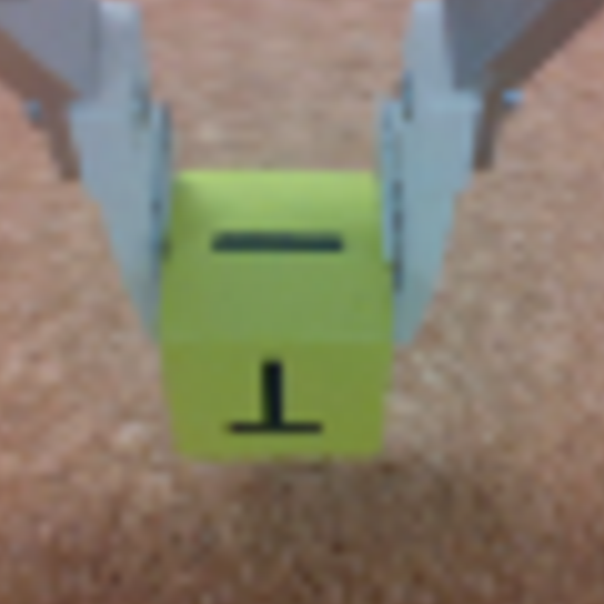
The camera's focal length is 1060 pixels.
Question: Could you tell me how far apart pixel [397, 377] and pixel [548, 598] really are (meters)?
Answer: It's about 0.058 meters.

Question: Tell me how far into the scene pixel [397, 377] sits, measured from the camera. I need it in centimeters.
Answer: It's about 23.9 centimeters away.

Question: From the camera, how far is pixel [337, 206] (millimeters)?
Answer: Approximately 184 millimeters.

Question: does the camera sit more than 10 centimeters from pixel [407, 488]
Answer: Yes

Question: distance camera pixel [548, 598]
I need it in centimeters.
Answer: Depth: 20.6 centimeters.

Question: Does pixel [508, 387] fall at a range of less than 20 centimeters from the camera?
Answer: No

